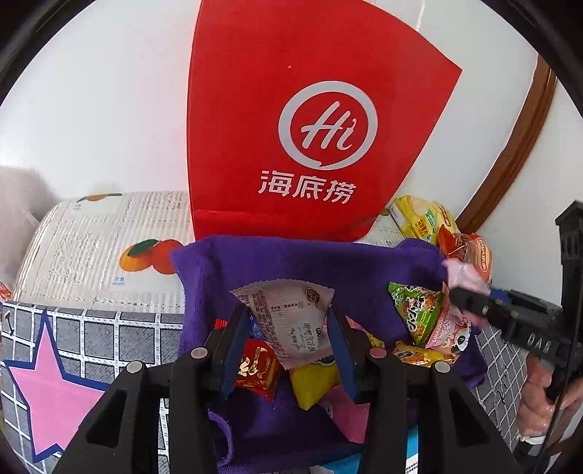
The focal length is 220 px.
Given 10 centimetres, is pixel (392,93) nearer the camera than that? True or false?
false
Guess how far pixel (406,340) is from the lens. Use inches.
8.7 inches
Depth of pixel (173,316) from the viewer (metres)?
0.183 metres
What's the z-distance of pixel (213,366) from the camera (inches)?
2.7 inches
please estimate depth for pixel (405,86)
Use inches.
5.0 inches
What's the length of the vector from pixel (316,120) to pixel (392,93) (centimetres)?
7.1 centimetres
